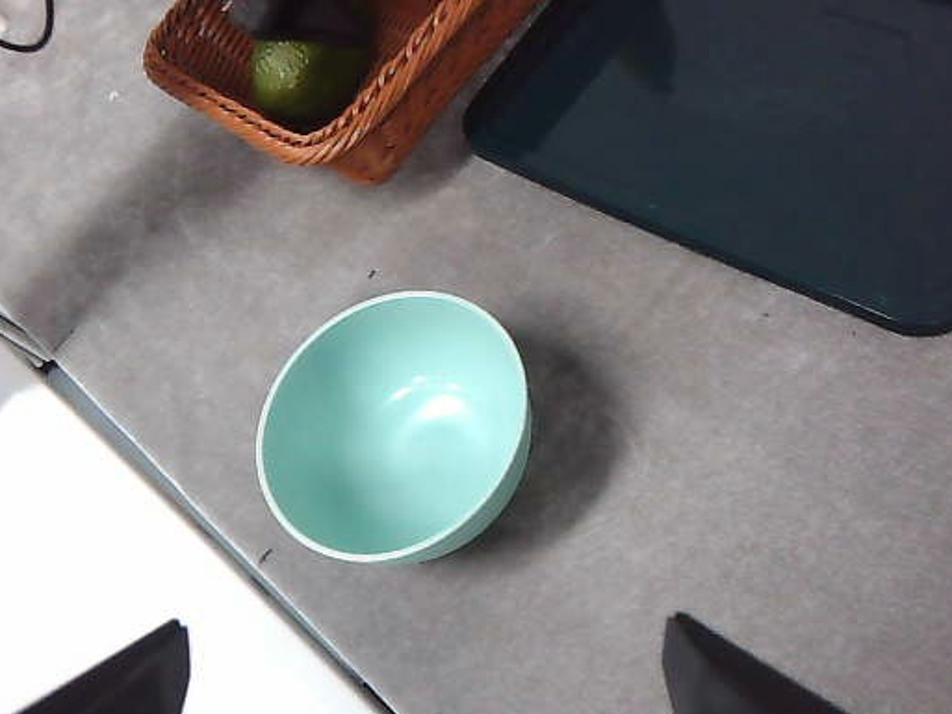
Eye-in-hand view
Is the avocado at pixel (297, 76) at a distance of more than 0.9 meters from the gripper's fingertips, in a straight line? No
From the avocado at pixel (297, 76) to the basket at pixel (377, 115): what is the 3D move in camera-relative left/right, up/down and forward/back? In m, please. Round it. Right by 0.05 meters, then down by 0.04 meters, then back by 0.06 meters
